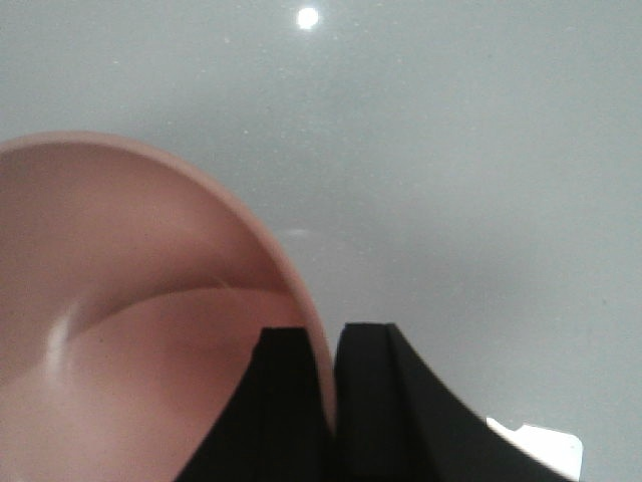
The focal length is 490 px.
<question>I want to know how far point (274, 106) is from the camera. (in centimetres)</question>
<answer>23.2 cm.</answer>
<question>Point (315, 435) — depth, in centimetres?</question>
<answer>8.5 cm.</answer>
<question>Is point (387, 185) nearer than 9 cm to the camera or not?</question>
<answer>No.</answer>
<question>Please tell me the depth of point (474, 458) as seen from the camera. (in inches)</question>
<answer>2.7 in.</answer>
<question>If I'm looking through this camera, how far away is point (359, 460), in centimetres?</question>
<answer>8.2 cm.</answer>
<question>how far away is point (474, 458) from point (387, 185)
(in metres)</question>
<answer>0.156 m.</answer>
